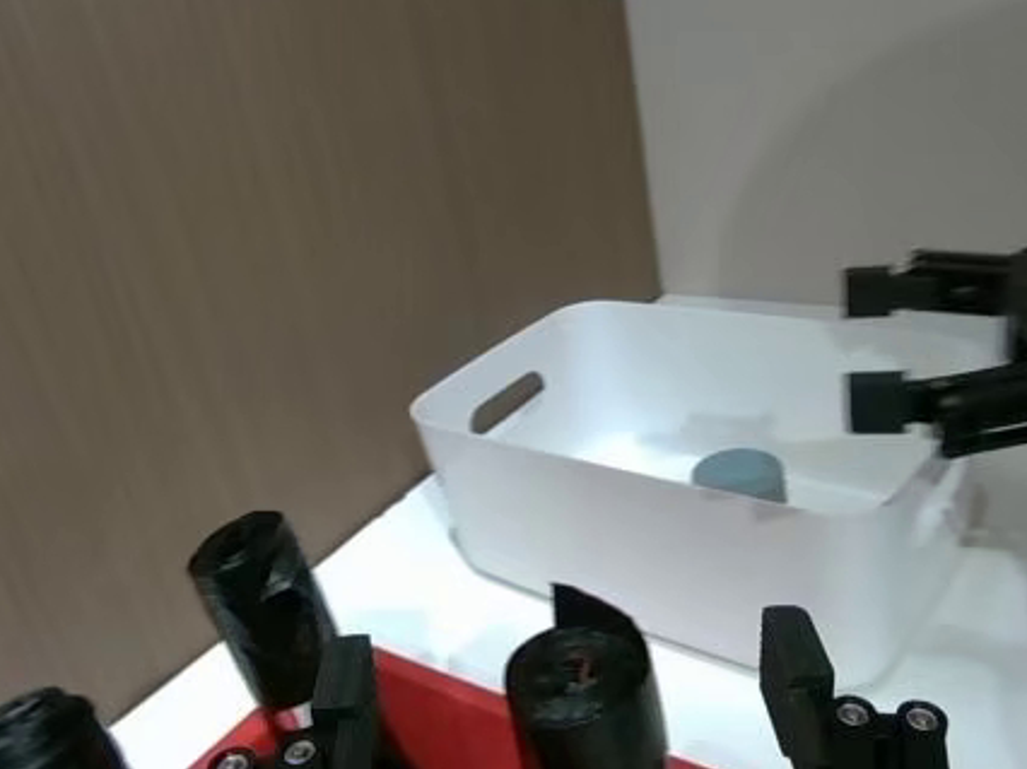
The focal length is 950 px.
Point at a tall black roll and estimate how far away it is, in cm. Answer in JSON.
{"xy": [582, 690], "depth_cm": 26.7}
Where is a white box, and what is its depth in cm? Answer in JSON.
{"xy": [565, 464], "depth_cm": 49.1}
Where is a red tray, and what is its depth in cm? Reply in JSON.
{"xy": [447, 721], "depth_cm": 41.7}
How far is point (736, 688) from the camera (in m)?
0.48
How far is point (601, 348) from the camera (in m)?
0.69
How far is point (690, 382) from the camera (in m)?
0.67
